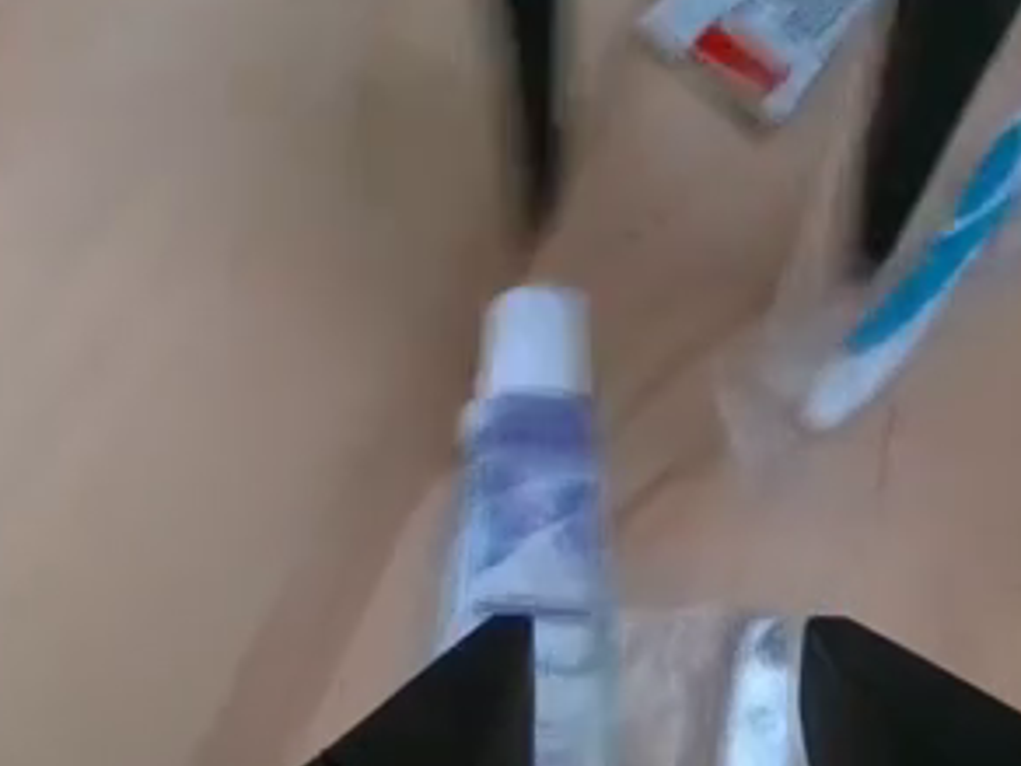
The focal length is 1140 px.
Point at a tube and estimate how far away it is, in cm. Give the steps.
Pixel: (533, 522)
Endpoints: (444, 611), (611, 604)
Size in the image = sqrt((611 - 444)**2 + (611 - 604)**2) = 167 px
Physical size ~ 2.7 cm
Distance from the camera = focal length * physical size / size in the image = 1140 * 2.7 / 167 = 18.4 cm
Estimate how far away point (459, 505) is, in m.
0.182
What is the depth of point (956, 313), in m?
0.231
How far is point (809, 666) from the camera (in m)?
0.102
